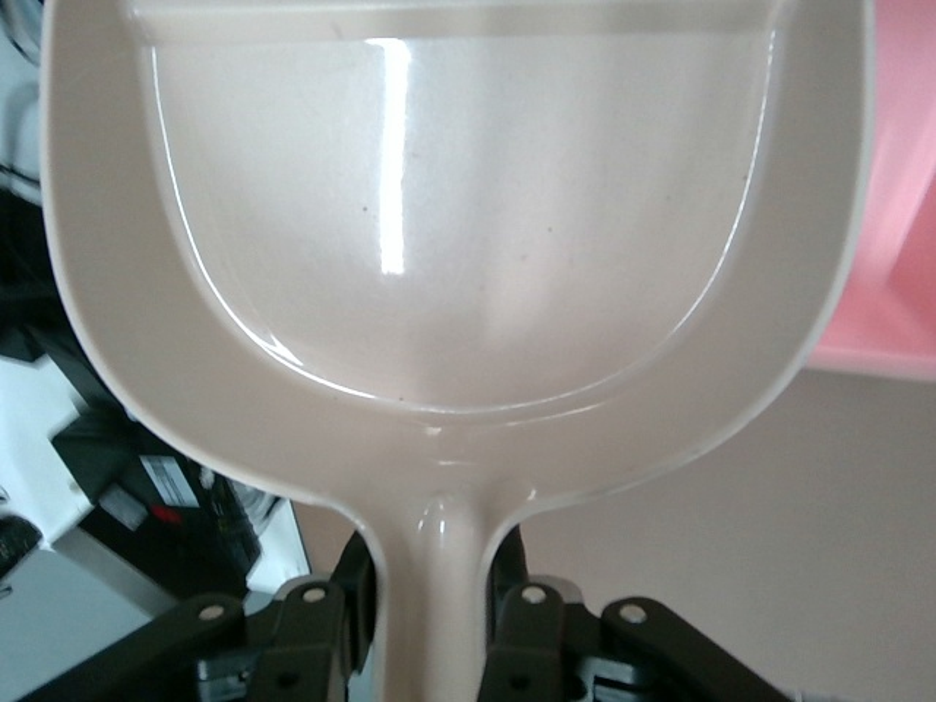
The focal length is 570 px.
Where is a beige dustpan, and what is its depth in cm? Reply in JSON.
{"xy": [454, 247], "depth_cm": 20.2}
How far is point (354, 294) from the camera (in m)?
0.20
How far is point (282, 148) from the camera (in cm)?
19.9
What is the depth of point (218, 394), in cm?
17.0
